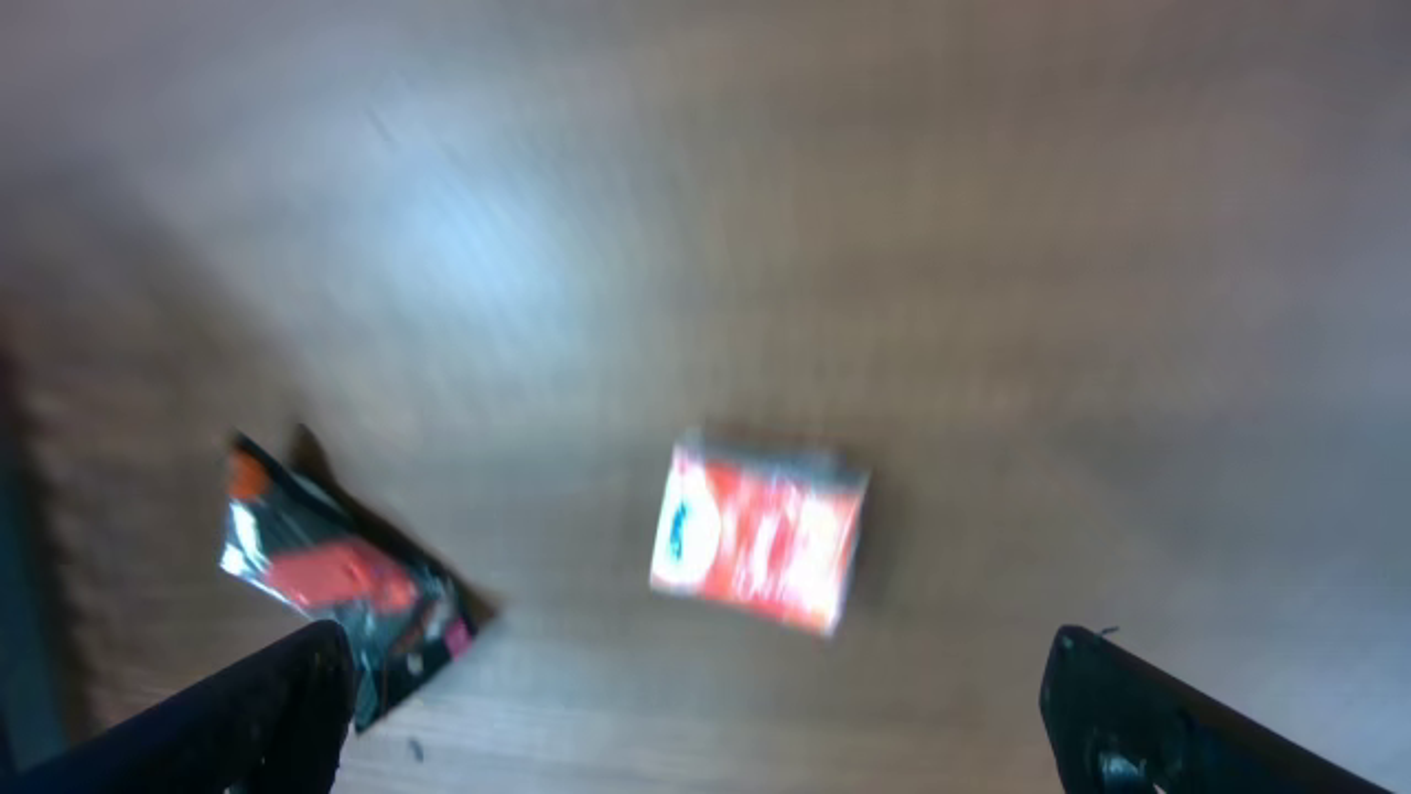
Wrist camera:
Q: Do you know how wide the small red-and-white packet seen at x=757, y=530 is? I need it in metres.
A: 0.068 m
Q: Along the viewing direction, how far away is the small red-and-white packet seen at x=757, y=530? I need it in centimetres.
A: 25.2 cm
